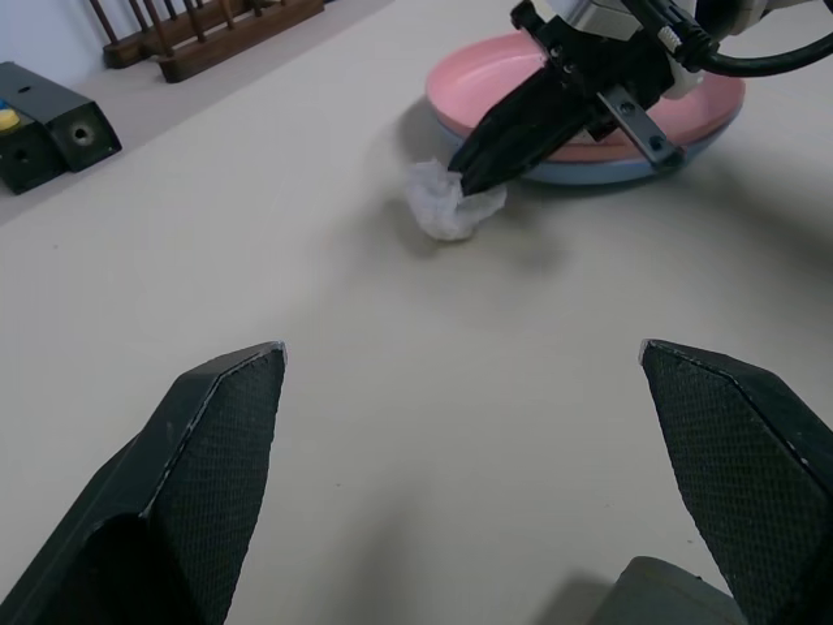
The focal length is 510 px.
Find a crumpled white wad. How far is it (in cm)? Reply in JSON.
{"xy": [448, 208], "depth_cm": 26.5}
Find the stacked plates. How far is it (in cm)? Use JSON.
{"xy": [703, 110], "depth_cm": 30.6}
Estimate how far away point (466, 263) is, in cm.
26.0
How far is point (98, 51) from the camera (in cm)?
56.1
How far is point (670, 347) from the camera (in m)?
0.091
